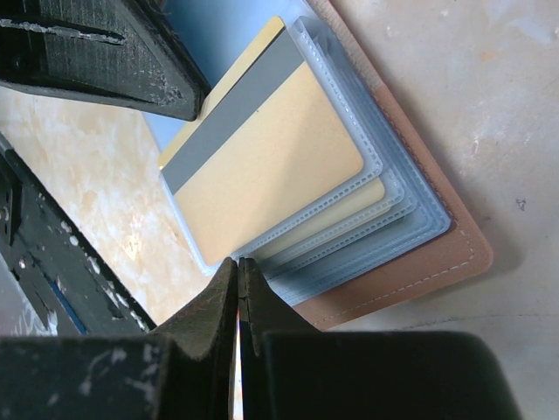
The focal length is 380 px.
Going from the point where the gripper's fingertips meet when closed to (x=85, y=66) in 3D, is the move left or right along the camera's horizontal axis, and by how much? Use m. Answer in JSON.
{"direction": "left", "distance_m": 0.060}

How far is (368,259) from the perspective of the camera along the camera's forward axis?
0.117 meters

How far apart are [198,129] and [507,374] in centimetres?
12.8

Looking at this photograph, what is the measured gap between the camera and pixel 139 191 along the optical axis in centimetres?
20.9

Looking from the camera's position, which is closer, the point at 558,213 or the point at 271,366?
the point at 271,366

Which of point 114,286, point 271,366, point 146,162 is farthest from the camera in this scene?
point 114,286

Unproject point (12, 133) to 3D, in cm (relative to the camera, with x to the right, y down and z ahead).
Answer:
(-23.9, -6.9, 31.9)

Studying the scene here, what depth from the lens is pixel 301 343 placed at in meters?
0.034

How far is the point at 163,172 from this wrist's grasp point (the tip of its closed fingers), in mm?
54

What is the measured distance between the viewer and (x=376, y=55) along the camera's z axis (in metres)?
0.119

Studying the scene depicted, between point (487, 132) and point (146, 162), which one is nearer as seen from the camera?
point (487, 132)

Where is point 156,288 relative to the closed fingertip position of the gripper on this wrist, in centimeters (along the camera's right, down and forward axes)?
(-5.6, 2.4, 6.5)

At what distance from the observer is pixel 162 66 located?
0.132 meters

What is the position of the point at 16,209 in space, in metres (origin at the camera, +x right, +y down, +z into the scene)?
(-0.238, 0.000, 0.322)

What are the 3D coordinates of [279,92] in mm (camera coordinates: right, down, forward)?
(0, -36, 118)

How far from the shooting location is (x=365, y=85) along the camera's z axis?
0.117 meters

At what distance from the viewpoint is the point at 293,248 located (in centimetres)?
12.9

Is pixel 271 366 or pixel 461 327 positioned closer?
pixel 271 366

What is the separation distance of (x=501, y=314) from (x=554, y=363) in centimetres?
1.6

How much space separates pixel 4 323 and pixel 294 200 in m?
0.443

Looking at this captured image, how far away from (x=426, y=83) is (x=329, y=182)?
39 mm

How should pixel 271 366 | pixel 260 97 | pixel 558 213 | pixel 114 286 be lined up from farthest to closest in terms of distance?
pixel 114 286 → pixel 260 97 → pixel 558 213 → pixel 271 366

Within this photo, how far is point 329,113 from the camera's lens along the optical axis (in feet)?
0.360

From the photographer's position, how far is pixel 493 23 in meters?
0.100

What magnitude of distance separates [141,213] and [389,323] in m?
0.146

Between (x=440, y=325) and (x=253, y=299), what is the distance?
61 millimetres

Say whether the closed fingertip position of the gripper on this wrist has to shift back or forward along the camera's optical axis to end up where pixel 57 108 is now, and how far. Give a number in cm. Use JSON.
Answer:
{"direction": "forward", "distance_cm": 11.0}
